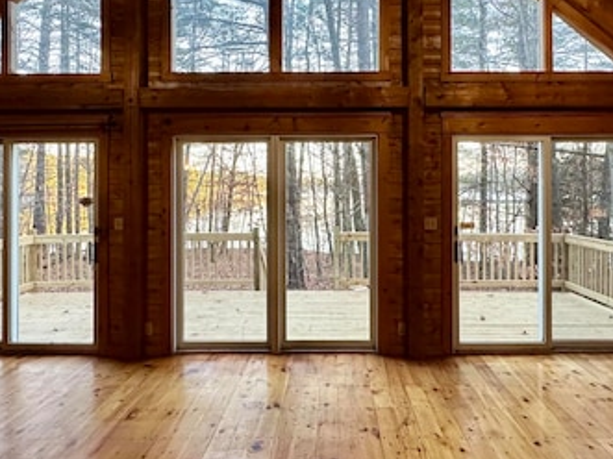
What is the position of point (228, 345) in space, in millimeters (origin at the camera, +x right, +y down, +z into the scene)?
(-716, 1028, 5423)

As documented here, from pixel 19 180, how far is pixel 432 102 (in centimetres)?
388

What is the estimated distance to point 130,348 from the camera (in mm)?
5253

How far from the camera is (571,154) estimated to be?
5.32 meters

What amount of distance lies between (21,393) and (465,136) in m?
4.19

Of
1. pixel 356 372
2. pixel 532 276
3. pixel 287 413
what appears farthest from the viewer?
pixel 532 276

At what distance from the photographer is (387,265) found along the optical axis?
17.3 ft

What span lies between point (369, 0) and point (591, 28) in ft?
6.58

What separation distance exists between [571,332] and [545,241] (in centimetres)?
95

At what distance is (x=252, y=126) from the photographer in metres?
5.12

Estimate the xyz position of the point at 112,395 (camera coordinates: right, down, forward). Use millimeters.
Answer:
(-1430, 1190, 4378)

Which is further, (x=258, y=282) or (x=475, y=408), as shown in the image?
(x=258, y=282)

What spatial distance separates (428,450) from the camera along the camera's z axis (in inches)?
139

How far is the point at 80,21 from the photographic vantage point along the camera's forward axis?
5.10 meters

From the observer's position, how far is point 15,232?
17.4 feet

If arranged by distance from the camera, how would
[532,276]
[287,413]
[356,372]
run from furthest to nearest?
[532,276] > [356,372] > [287,413]

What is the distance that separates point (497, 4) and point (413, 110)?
1267mm

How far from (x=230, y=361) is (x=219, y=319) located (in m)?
0.50

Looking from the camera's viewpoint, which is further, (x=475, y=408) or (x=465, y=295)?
(x=465, y=295)

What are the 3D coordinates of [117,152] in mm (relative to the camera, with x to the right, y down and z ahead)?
(-1715, -710, 5118)

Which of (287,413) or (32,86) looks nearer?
(287,413)

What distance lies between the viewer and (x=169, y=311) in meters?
5.30

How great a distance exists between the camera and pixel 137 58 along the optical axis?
501 cm
